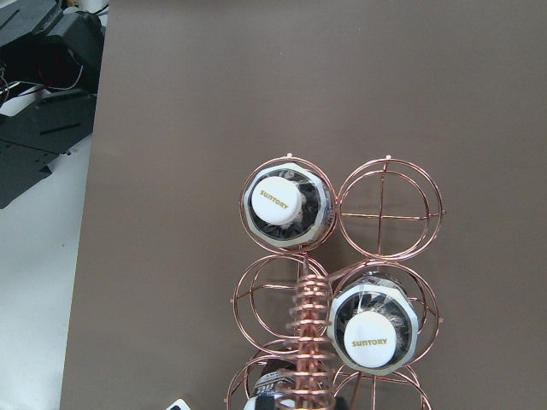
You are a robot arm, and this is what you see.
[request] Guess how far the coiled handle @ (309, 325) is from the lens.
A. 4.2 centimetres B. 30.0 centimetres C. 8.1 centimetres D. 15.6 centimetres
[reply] B. 30.0 centimetres
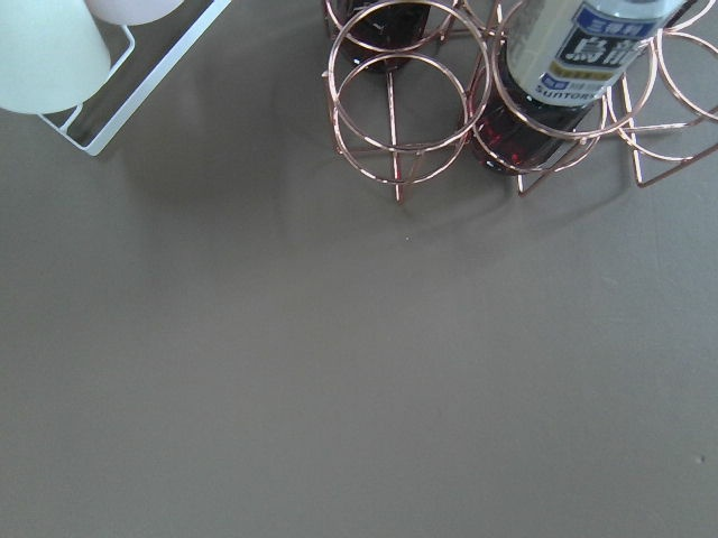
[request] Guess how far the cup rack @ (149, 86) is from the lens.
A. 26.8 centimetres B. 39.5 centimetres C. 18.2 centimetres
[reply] B. 39.5 centimetres
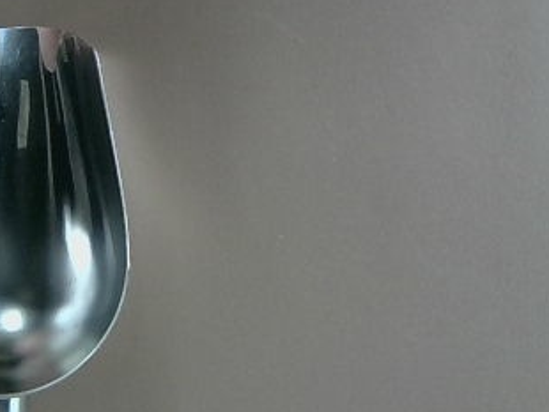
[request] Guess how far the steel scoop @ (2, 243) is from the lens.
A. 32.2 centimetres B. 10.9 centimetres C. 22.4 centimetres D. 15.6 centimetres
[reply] A. 32.2 centimetres
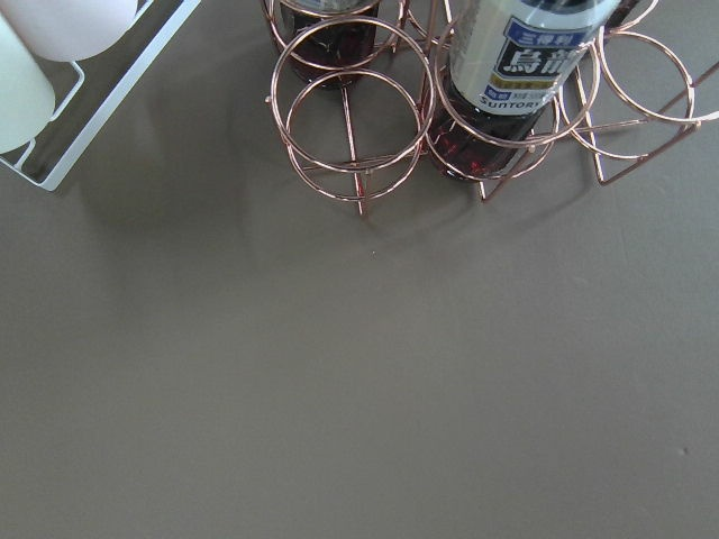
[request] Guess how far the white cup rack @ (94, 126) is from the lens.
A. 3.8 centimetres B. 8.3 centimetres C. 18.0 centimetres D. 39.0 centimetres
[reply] D. 39.0 centimetres
